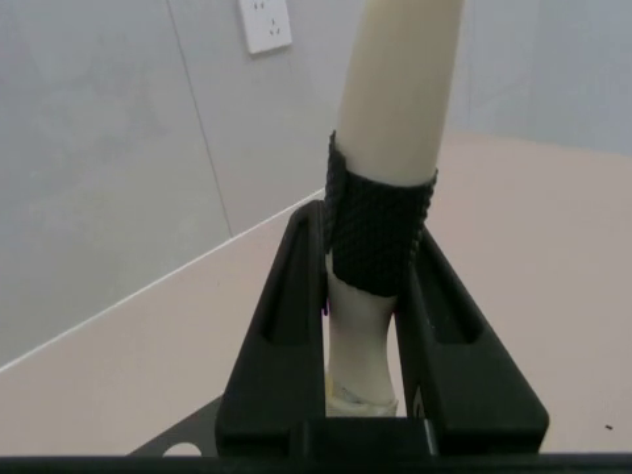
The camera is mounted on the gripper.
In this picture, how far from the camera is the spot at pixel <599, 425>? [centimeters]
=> 38.1 centimeters
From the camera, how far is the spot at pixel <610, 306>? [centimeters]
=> 51.1 centimeters
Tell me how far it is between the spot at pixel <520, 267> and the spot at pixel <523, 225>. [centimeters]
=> 11.2 centimeters
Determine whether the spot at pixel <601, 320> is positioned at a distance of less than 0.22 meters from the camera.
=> No
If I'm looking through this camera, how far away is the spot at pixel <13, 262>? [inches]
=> 21.0 inches
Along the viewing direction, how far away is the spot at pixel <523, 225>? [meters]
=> 0.683 meters
